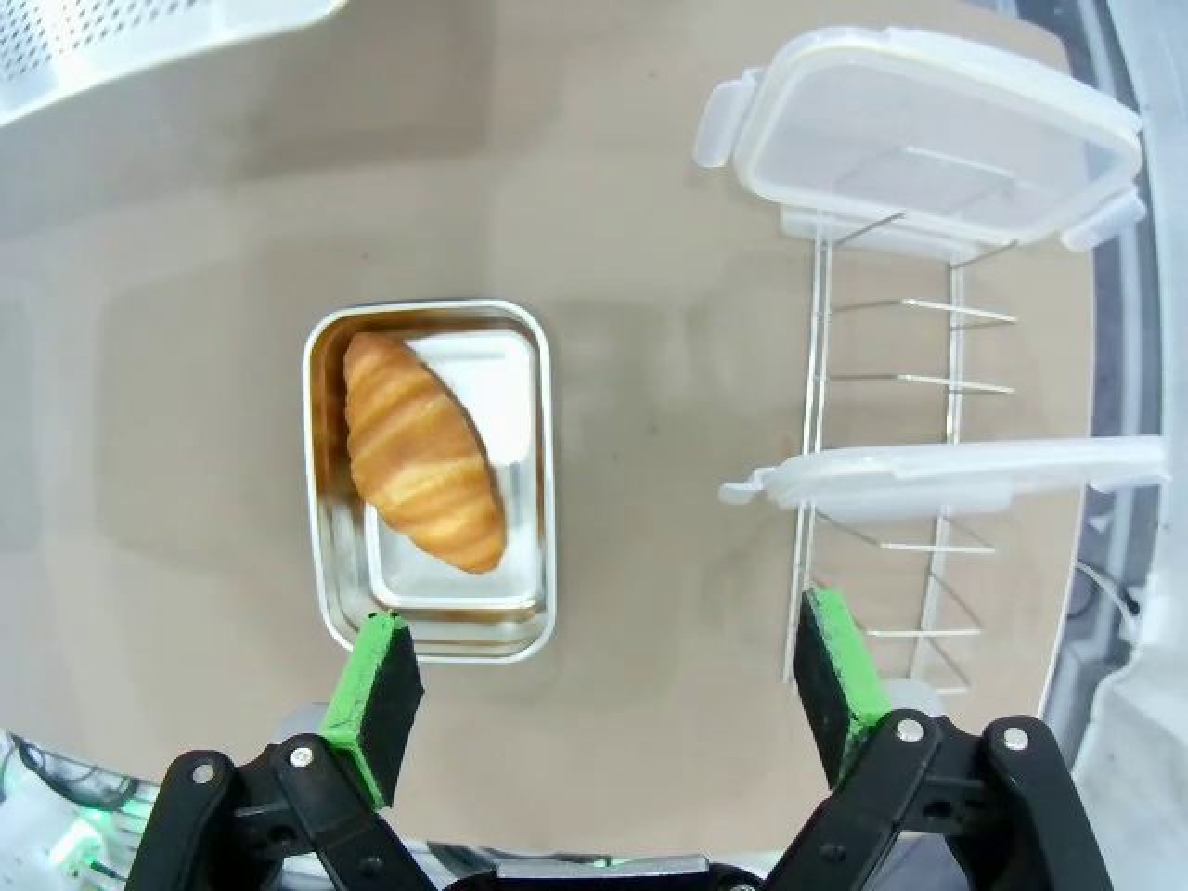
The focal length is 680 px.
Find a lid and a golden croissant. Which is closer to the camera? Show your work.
Lid: pixel (955, 138), depth ~ 24.3 cm
Golden croissant: pixel (418, 455), depth ~ 33.5 cm
Comparison: 24.3 < 33.5
Closer to the camera: lid
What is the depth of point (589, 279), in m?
0.369
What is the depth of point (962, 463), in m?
0.219
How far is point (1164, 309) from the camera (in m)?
1.166
